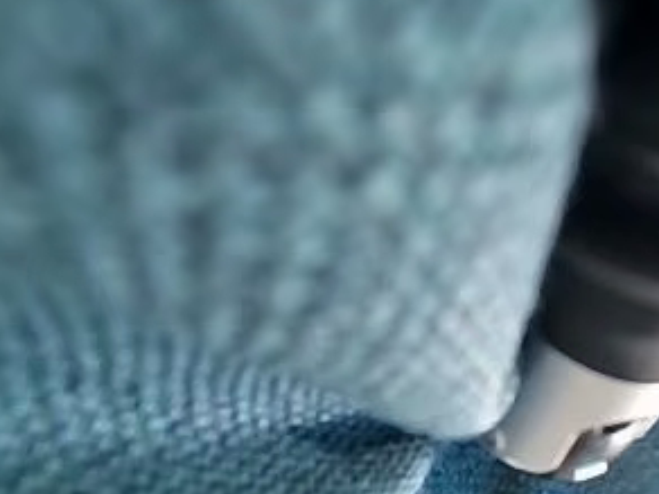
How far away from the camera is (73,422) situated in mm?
64

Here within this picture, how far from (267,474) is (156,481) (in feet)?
0.040

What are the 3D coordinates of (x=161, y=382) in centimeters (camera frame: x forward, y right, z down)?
(6.5, -1.5, 1.2)

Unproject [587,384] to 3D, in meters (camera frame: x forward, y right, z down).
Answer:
(0.079, 0.030, 0.016)

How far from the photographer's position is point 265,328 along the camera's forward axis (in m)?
0.061

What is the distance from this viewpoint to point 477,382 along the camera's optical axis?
0.074m

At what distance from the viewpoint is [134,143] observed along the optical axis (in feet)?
0.165

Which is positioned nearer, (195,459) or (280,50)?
(280,50)

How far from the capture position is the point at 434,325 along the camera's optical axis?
0.066 m

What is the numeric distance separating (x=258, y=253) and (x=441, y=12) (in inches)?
0.83

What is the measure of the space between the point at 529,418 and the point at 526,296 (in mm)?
23

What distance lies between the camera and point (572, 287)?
0.073m

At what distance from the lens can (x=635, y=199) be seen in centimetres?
6.5

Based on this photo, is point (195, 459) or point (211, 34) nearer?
point (211, 34)

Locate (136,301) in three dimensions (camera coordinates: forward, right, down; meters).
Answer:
(0.058, -0.015, 0.004)

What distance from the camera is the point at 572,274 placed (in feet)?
0.237

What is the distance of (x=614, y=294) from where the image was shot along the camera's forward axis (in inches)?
2.80

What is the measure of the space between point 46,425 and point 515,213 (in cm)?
4.5

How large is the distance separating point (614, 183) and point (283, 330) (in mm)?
33

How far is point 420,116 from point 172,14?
0.69 inches
